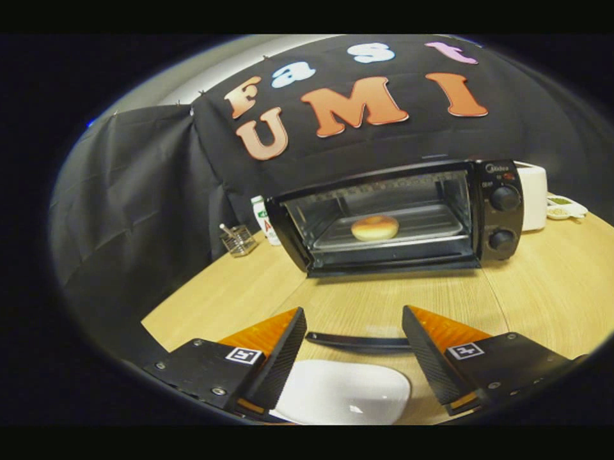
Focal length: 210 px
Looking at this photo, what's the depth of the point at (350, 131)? Roughly 718 millimetres from the viewpoint.
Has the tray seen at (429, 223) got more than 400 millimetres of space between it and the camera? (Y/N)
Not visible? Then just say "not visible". N
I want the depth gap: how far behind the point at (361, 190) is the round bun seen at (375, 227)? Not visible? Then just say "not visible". By about 45 millimetres.
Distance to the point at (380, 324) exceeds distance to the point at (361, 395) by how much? By about 94 millimetres.
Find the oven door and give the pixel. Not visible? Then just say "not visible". (362, 300)
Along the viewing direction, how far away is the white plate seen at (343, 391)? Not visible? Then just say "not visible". The white plate seen at (343, 391) sits about 149 millimetres away.
